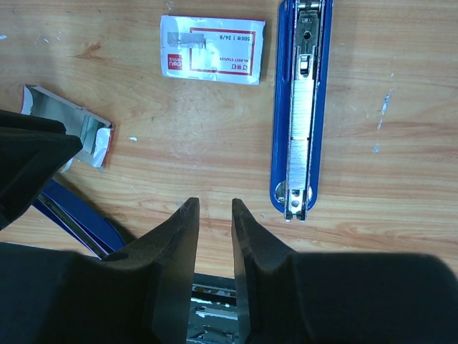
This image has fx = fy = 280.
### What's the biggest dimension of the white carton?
Approximately 0.068 m.

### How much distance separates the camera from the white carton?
Approximately 0.182 m.

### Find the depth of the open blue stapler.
Approximately 0.172 m.

